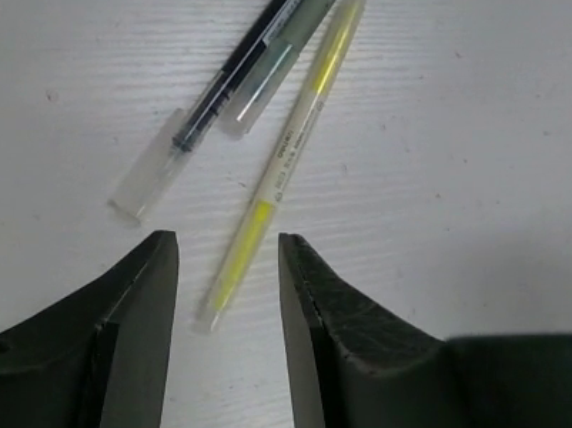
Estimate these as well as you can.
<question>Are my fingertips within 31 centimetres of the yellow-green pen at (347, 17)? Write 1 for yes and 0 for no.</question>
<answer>1</answer>
